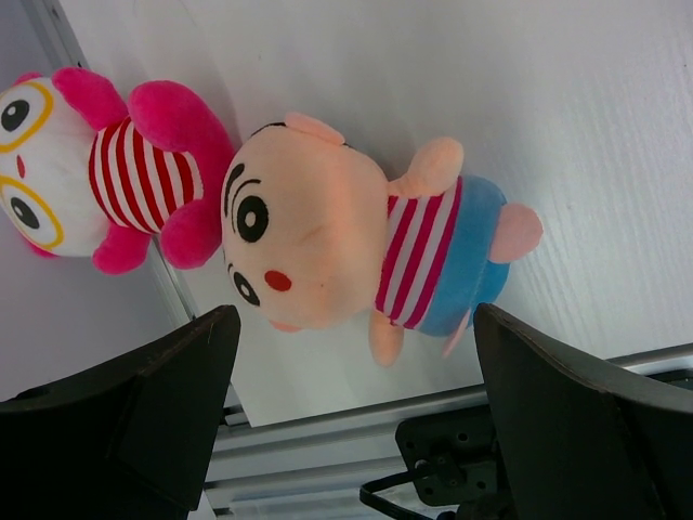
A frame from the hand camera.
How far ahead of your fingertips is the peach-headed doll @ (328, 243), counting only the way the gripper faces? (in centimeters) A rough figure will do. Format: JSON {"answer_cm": 5}
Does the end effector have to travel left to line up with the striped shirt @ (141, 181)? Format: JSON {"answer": true}
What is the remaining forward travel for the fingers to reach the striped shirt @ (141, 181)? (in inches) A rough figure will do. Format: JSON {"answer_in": 5}
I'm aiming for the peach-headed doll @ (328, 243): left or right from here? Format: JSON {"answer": "left"}
